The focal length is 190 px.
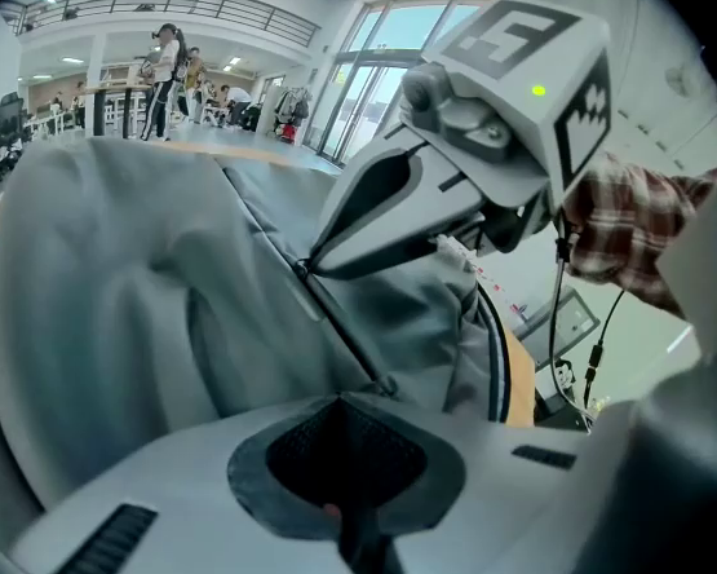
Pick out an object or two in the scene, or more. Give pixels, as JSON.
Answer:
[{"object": "zipper track", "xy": [339, 321]}]

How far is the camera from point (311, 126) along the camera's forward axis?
14.067 feet

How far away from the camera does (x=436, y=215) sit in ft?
0.29

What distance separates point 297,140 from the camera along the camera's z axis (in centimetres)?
444.1

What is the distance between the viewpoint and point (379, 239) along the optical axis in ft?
0.33

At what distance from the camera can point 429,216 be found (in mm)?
90

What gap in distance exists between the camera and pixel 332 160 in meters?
4.04
